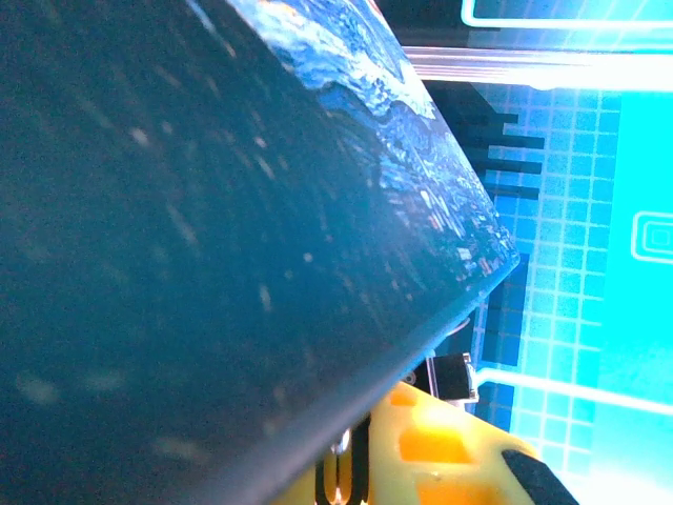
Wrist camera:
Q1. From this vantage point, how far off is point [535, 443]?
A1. about 59cm

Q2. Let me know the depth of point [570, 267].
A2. about 62cm

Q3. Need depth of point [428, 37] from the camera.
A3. about 67cm

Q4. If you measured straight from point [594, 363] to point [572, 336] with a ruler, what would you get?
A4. about 5cm

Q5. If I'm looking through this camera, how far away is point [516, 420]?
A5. about 60cm

